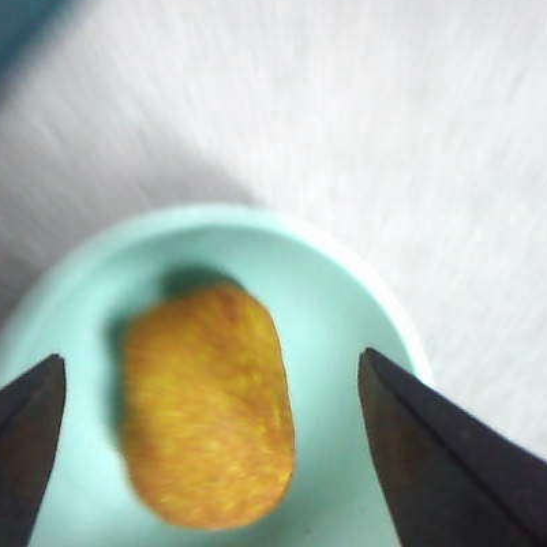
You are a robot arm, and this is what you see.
[request] Please report the distance between the fingertips and the yellowish fruit.
[reply] 0.054m.
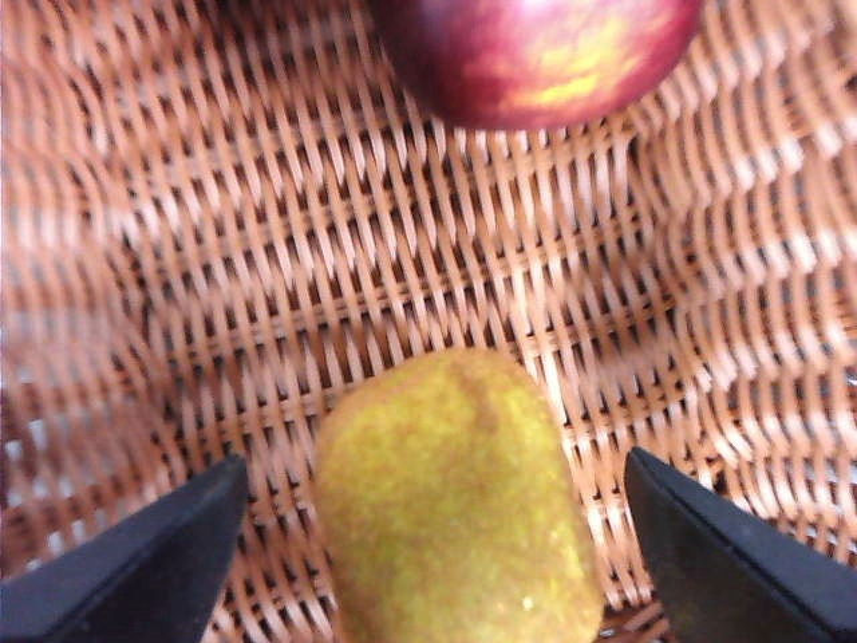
[request] Please report the distance between the fingertips and the yellowish fruit.
[reply] 0.017m.
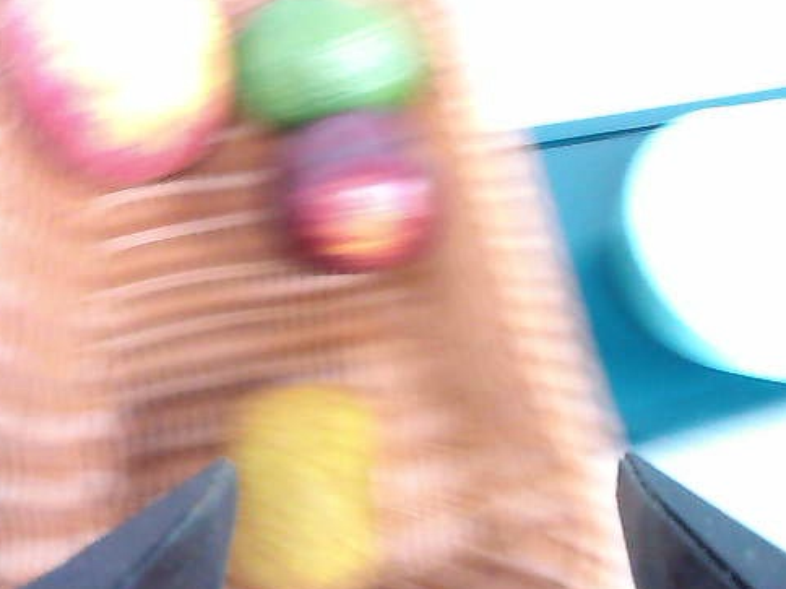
[request] Please report the distance between the fingertips and the dark red fruit at (361,192).
[reply] 0.152m.
